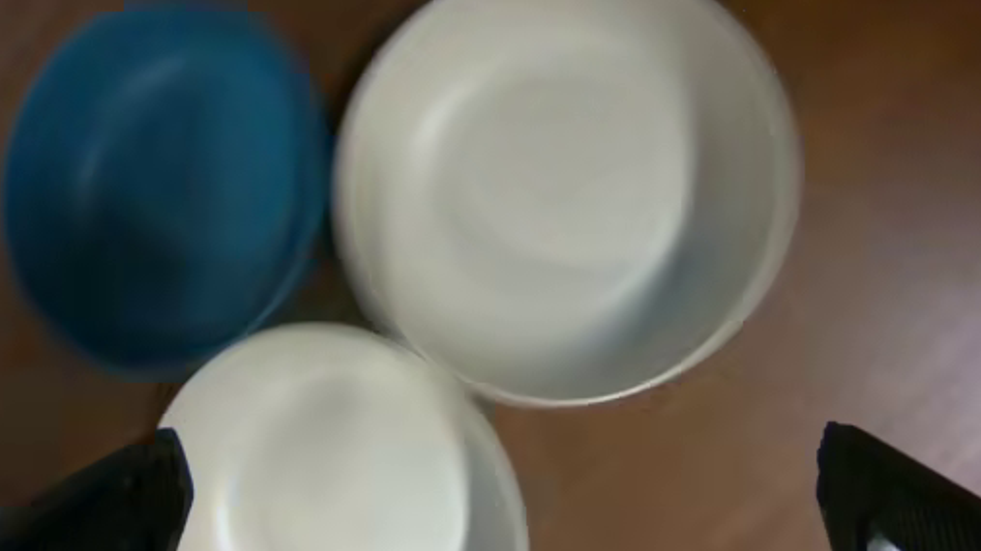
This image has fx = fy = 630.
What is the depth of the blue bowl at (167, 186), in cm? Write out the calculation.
Real size: about 19.8 cm
Edge pixels: (32, 299), (298, 63)
Size in the image = sqrt((298 - 32)^2 + (299 - 63)^2) = 356 px
Distance = focal length * real size / size in the image = 630 * 19.8 / 356 = 35.0 cm
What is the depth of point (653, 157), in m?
0.315
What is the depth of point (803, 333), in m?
0.293
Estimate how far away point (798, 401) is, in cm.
29.2
